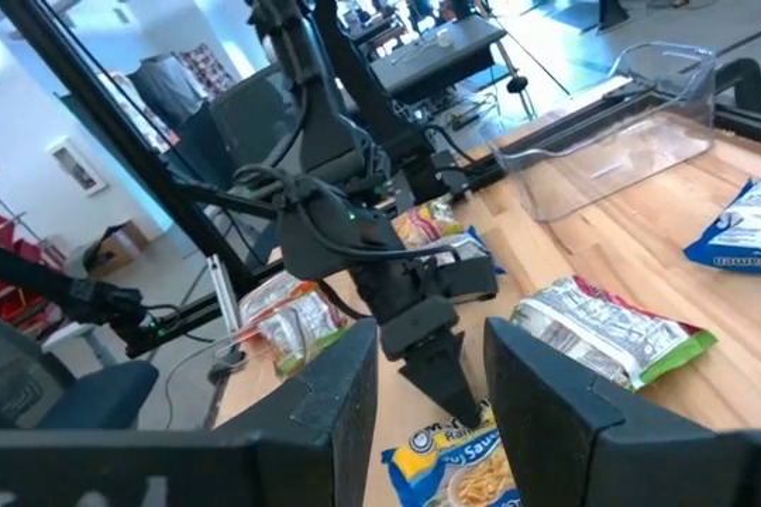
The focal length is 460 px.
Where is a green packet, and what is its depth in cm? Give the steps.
Location: (626, 342)
Edges: (523, 299), (681, 365)
Apparent span = sqrt((681 - 523)**2 + (365 - 299)**2) = 171 px
Physical span ~ 13.5 cm
Distance = focal length * physical span / apparent span = 460 * 13.5 / 171 = 36.3 cm
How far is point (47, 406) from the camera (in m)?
1.681
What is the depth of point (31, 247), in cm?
485.8
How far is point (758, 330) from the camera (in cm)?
34.0
